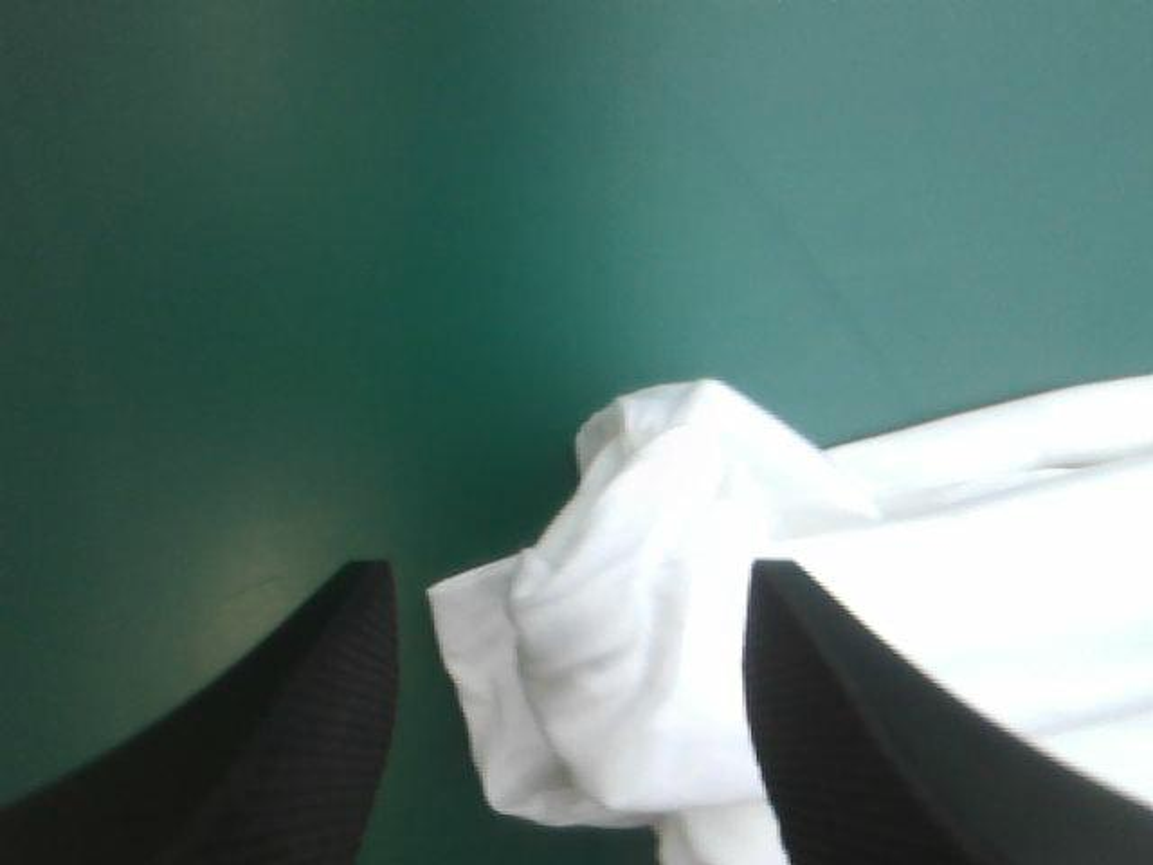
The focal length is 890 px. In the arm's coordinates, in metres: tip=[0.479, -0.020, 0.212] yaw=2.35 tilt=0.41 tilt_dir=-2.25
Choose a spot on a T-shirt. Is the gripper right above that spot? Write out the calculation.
T-shirt: at (651, 613)
Where the gripper would land: (598, 525)
Offset right in the picture ≈ 0.013 m
Offset up in the picture ≈ -0.023 m
Picture right, in the arm's axes = (cos(yaw), sin(yaw)) = (cos(2.35), sin(2.35)) = (-0.703, 0.711)
Picture up, in the arm's axes = (-sin(yaw), cos(yaw)) = (-0.711, -0.703)
Move = offset right × picture right + offset up × picture up = 0.013 × (-0.703, 0.711) + (-0.023) × (-0.711, -0.703) = (0.007, 0.025) m
Goal = tip + move = (0.479, -0.020) + (0.007, 0.025) = (0.486, 0.005) m
Distance to move = √(0.007² + 0.025²) = 0.026 m
Lined up (within 0.02 m)? 0.026 ≥ 0.02, so no
